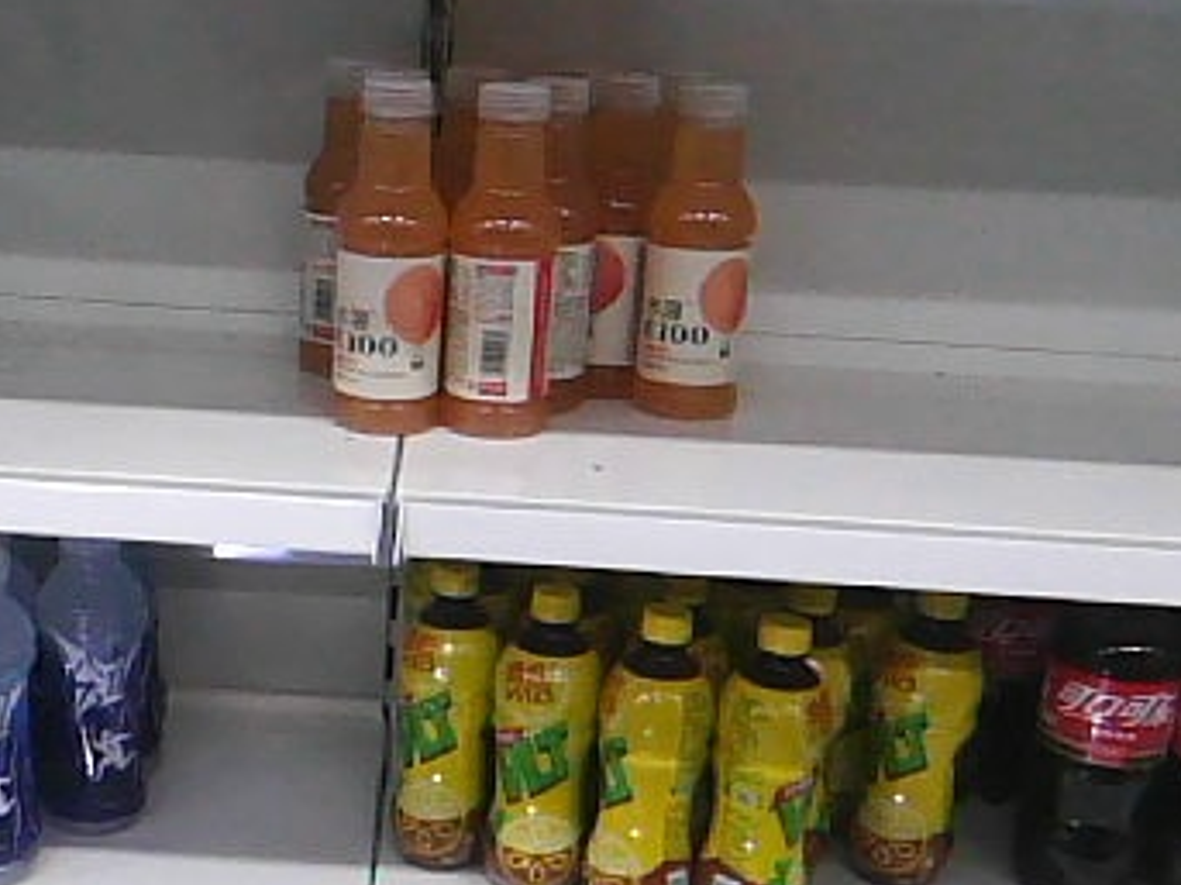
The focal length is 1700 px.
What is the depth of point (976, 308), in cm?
117.6
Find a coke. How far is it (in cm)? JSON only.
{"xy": [1106, 728], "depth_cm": 105.7}
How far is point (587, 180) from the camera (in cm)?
102.0
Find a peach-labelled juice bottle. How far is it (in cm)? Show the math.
Location: (387, 373)
Edges: (384, 432), (398, 75)
Size in pixels = √((398 - 384)² + (432 - 75)²) = 357 px
Real size ≈ 19.8 cm
Distance = focal length · real size / size in pixels = 1700 · 19.8 / 357 = 94.3 cm
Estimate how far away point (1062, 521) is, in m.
0.90
